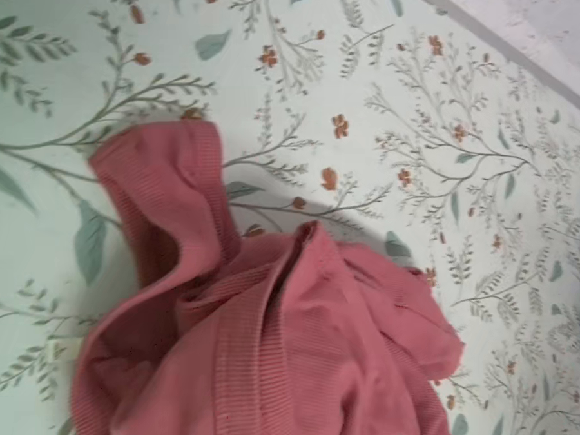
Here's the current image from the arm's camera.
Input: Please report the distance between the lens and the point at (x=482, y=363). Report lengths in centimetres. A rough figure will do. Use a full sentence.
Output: Measured from the camera, the point at (x=482, y=363) is 39 cm away.
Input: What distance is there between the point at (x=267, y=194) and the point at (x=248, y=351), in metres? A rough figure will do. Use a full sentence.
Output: The estimated distance from the point at (x=248, y=351) to the point at (x=267, y=194) is 0.11 m.
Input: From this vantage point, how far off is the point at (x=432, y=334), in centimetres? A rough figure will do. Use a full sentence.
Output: Relative to the camera, the point at (x=432, y=334) sits at a depth of 30 cm.
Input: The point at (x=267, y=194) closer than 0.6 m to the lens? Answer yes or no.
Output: yes
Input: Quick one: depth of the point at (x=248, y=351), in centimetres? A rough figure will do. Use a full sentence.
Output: The camera is separated from the point at (x=248, y=351) by 18 cm.
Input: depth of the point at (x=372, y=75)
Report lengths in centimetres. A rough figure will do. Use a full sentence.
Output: The distance from the camera to the point at (x=372, y=75) is 35 cm.
